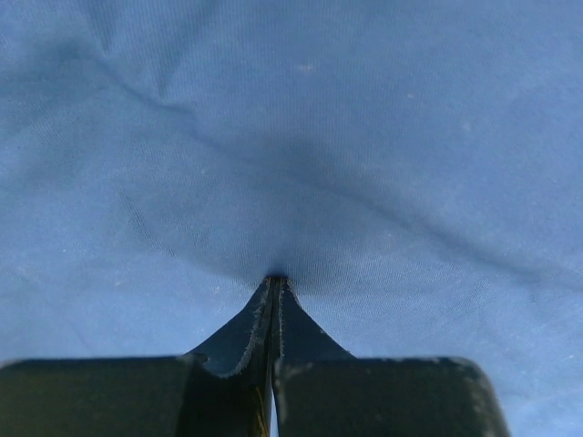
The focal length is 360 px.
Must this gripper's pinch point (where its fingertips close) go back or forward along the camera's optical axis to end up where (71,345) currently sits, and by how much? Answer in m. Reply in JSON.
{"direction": "forward", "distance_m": 0.022}

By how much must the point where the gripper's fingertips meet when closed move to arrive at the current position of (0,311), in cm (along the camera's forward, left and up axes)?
(0.8, 12.4, -1.6)

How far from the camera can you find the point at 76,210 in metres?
0.12

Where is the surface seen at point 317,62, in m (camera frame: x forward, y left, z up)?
(0.082, -0.005, 0.037)

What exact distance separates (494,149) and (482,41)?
3.0 cm

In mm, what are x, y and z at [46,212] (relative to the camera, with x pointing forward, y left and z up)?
(119, 85, 3)

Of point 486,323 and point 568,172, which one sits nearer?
point 568,172

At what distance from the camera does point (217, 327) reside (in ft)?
0.51

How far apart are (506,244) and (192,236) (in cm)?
10.4

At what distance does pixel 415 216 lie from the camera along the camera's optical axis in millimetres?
111

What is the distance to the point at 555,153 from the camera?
94mm

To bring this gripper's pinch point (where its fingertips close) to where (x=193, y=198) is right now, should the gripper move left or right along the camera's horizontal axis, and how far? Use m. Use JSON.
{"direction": "left", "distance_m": 0.025}

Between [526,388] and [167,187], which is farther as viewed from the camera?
[526,388]

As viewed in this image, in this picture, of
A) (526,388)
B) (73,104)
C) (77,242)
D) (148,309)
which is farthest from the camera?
(526,388)

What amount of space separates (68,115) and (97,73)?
0.67 inches

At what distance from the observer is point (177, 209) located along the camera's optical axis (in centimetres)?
11.6

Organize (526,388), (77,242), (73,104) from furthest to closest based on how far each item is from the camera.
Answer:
(526,388) → (77,242) → (73,104)

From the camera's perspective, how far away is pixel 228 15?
7.6cm

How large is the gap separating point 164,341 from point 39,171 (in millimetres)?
92

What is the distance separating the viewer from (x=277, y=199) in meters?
0.11

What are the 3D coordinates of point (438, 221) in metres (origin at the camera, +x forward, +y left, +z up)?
(0.111, -0.044, 0.000)

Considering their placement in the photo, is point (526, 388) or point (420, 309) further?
point (526, 388)

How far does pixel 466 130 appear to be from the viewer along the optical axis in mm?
92

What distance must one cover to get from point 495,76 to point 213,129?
0.07 meters

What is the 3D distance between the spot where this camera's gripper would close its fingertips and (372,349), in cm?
5.4

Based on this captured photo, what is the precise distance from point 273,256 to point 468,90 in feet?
0.26

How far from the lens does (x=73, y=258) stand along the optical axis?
0.13 meters
